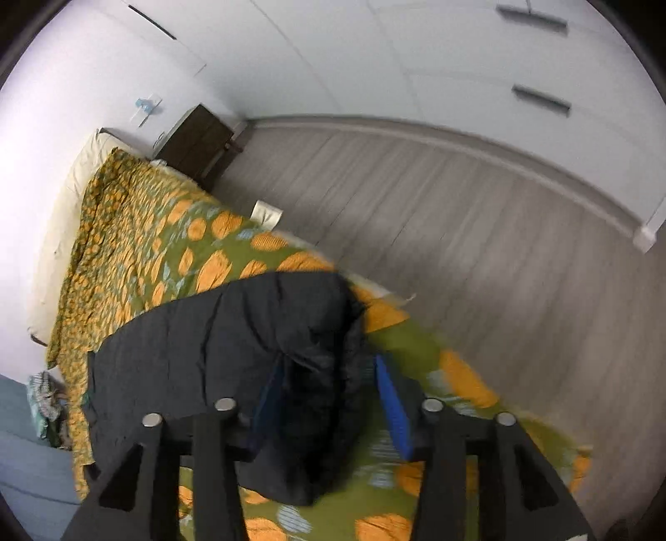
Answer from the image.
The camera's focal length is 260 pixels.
The camera is separated from the sleeve cuff at [308, 408] by 103mm.
The camera sees the dark nightstand at [195, 145] at a depth of 1198mm.
The green bedspread at [137, 232] sits 479mm from the camera.
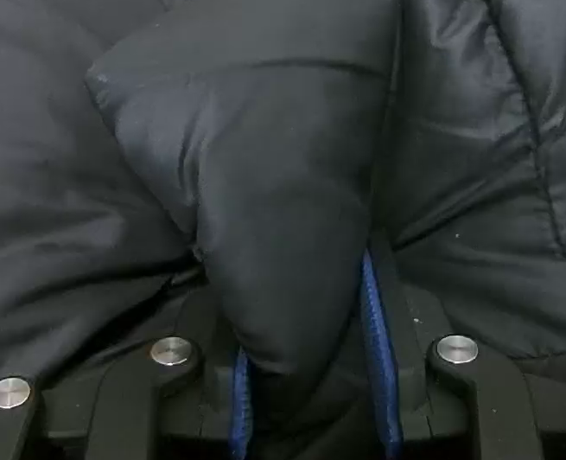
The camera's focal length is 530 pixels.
The camera is separated from the spot at pixel [62, 219] by 103mm.
The camera sees the spot at pixel [277, 114] at a depth of 93mm.
The spot at pixel [79, 450] sits 72mm from the camera.
